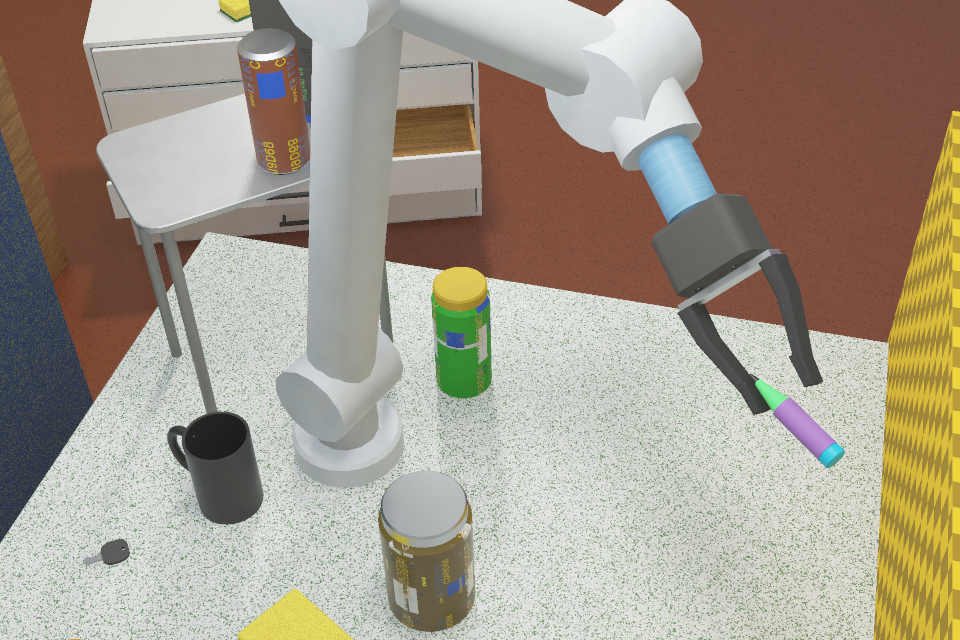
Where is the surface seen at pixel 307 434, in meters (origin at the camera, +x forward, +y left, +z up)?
(1.333, 0.183, -0.121)

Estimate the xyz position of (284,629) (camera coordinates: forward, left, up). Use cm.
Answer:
(117.0, 18.2, -28.8)

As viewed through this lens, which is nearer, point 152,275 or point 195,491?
point 195,491

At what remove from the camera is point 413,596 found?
1152mm

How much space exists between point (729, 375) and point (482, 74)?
2.582m

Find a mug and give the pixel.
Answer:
[223, 479]

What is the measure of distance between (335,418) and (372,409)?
68 mm

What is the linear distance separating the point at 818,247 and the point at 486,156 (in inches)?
33.18

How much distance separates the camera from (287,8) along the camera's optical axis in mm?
924

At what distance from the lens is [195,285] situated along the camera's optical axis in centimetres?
156.2

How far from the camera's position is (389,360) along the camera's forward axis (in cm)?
127.9

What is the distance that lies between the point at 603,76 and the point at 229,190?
0.417 meters

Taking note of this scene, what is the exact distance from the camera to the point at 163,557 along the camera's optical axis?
126.5cm

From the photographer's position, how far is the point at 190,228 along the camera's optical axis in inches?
114.22

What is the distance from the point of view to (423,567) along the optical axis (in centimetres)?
111.8

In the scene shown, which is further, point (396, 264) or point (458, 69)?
point (458, 69)

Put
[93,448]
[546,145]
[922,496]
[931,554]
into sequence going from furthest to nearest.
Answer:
1. [546,145]
2. [93,448]
3. [922,496]
4. [931,554]

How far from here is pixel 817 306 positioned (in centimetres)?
273.0
